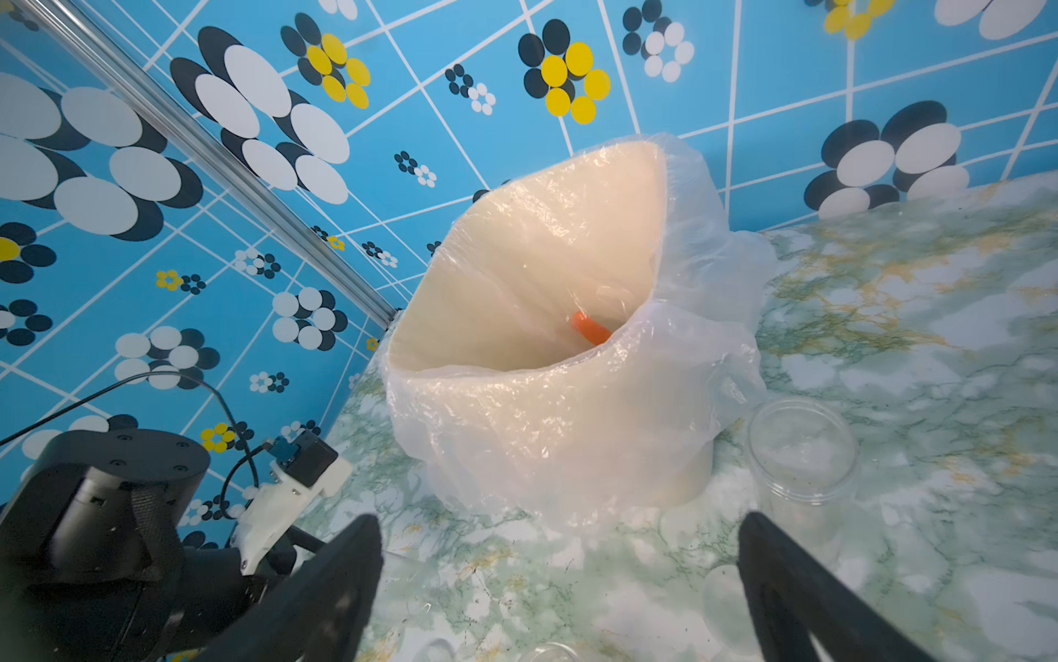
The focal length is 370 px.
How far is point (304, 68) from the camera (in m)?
0.514
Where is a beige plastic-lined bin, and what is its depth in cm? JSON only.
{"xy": [544, 436], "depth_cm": 19.2}
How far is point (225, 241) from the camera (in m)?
0.657
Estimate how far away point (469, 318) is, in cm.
33.3
